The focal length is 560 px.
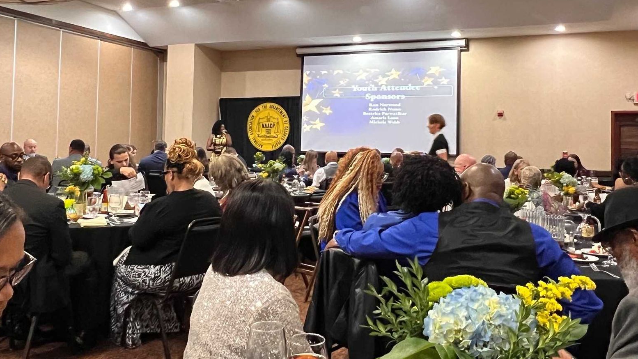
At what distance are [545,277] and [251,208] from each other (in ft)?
3.74

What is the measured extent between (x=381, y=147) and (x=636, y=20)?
5.24 m

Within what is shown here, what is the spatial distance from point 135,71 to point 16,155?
340 inches

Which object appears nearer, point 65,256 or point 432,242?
point 432,242

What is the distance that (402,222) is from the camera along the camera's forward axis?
2.47 meters

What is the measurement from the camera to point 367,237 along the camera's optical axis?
8.20 ft

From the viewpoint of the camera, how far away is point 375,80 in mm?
12197

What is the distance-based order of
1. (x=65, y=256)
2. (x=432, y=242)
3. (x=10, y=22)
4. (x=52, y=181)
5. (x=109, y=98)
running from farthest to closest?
(x=109, y=98) > (x=10, y=22) > (x=52, y=181) > (x=65, y=256) > (x=432, y=242)

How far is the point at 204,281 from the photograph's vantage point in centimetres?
191

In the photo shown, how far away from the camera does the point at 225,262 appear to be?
6.04 ft

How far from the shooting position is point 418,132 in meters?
11.8

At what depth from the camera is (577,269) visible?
248 centimetres

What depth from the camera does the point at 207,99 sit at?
13531mm

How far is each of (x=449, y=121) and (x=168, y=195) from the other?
29.2 feet

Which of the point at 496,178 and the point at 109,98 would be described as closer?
the point at 496,178

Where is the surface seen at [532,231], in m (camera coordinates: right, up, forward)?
(0.86, -0.21, 2.24)

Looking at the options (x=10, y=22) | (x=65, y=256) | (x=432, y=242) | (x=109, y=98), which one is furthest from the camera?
(x=109, y=98)

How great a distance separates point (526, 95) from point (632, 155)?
2321 millimetres

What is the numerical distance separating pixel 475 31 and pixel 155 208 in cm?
898

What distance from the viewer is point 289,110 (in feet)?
43.5

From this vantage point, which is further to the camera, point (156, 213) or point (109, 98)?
point (109, 98)

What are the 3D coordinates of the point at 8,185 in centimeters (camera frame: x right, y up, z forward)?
(-213, -4, 382)

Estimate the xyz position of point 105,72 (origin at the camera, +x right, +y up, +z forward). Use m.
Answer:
(-4.70, 2.37, 12.35)
